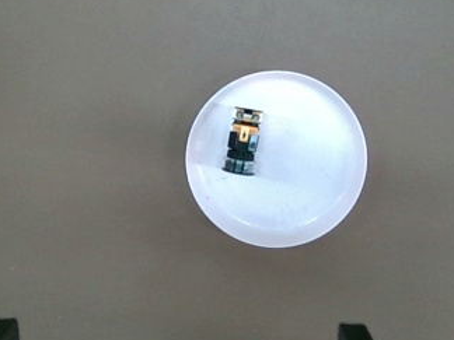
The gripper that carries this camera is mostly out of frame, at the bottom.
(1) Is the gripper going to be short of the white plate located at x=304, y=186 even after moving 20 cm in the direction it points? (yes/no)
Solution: yes
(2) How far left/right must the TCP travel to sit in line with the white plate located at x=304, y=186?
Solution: Maybe 10.5 cm to the right.
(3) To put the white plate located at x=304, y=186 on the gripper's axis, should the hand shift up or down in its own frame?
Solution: Shift down.
